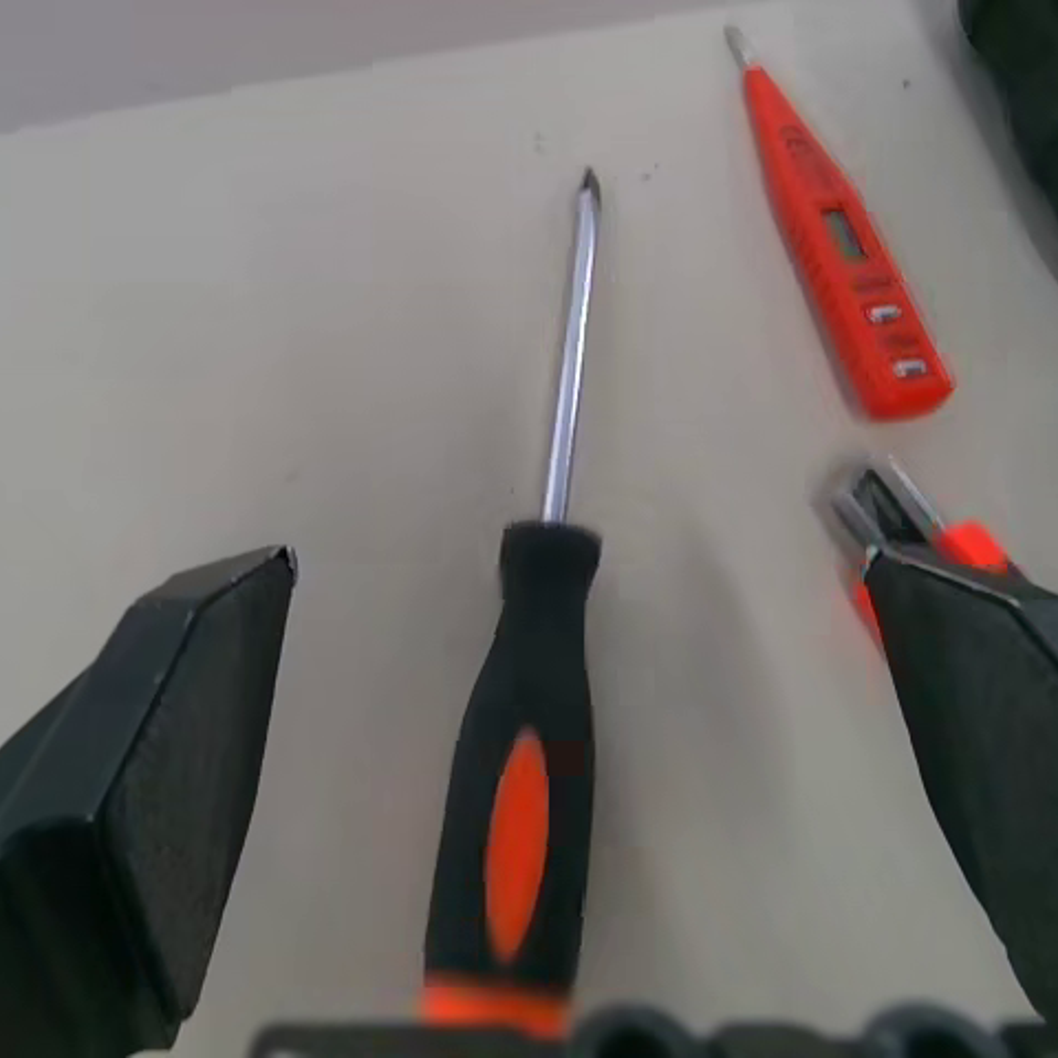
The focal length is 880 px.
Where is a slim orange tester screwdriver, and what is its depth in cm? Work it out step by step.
Pixel: (869, 314)
Endpoints: (787, 240), (862, 203)
Apparent span = √((862 - 787)² + (240 - 203)²) = 84 px
Actual span ≈ 2.0 cm
Distance from the camera = focal length × actual span / apparent span = 880 × 2.0 / 84 = 21.0 cm
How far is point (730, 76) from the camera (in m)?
0.23
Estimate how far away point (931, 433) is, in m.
0.19
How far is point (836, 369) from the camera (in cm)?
19.6
